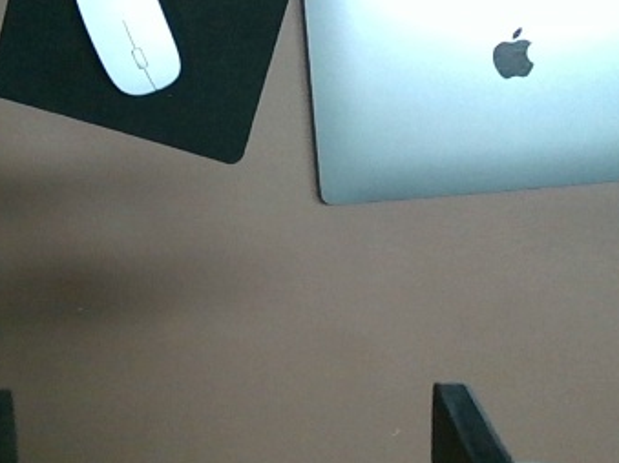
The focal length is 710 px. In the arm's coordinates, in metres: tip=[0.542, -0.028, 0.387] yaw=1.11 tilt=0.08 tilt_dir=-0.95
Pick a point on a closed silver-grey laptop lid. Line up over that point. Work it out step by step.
Closed silver-grey laptop lid: pixel (514, 48)
Where the gripper would land: (277, 137)
Gap right in the picture: about 0.179 m
Gap up in the picture: about 0.064 m
Picture right, in the arm's axes = (cos(yaw), sin(yaw)) = (cos(1.11), sin(1.11)) = (0.445, 0.896)
Picture up, in the arm's axes = (-sin(yaw), cos(yaw)) = (-0.896, 0.445)
Move = gap right * picture right + gap up * picture up = 0.179 * (0.445, 0.896) + 0.064 * (-0.896, 0.445) = (0.022, 0.189) m
Goal = tip + move = (0.542, -0.028) + (0.022, 0.189) = (0.564, 0.161) m
Length of the move = sqrt(0.022^2 + 0.189^2) = 0.190 m
Lined up before moving (within 0.02 m)? 0.190 >= 0.02, so no
